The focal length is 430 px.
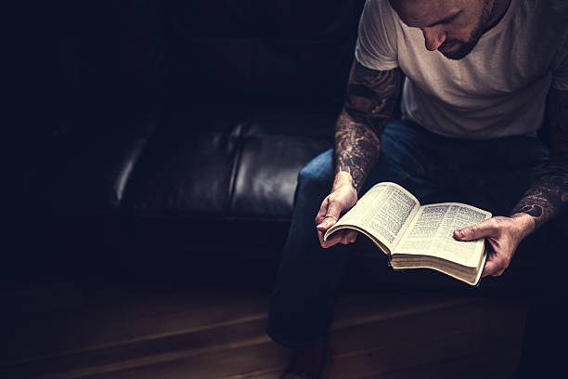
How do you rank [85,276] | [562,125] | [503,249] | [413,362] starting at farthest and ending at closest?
[85,276] → [413,362] → [562,125] → [503,249]

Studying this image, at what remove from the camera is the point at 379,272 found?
125cm

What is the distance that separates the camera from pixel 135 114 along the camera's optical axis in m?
1.53

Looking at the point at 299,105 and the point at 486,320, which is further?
the point at 299,105

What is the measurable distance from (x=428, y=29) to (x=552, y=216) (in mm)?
459

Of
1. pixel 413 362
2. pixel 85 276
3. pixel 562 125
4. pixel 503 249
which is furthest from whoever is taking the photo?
pixel 85 276

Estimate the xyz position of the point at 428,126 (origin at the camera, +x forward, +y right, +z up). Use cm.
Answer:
(115, 39, 17)

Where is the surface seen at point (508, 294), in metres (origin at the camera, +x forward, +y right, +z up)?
(1.29, 0.67, -0.32)

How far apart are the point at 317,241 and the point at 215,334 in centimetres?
54

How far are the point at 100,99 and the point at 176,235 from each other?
28.6 inches

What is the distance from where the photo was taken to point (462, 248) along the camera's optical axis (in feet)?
2.49

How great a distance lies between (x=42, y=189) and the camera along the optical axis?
1263 millimetres

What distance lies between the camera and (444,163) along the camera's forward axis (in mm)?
1097

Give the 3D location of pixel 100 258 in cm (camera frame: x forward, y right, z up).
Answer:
(136, -58, -22)

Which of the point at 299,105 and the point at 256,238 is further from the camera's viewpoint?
the point at 299,105

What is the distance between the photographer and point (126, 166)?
4.27 ft

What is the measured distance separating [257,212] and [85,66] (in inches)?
35.7

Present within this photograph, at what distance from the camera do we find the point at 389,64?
1.03m

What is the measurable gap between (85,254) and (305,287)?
77 cm

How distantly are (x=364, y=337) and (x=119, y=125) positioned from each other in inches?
41.4

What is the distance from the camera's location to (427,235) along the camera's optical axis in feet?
2.64

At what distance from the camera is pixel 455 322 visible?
1.30 m

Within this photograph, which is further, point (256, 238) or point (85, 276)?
point (85, 276)
